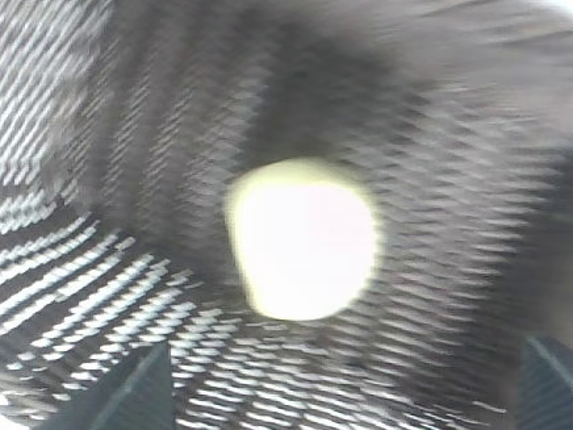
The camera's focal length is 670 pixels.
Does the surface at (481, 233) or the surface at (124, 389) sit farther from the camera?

surface at (481, 233)

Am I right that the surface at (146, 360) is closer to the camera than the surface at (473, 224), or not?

yes

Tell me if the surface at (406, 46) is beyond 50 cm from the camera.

no

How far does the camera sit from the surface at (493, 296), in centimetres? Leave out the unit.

22.9

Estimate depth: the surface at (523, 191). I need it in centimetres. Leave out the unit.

22.1

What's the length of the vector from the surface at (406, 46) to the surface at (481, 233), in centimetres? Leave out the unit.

6.8

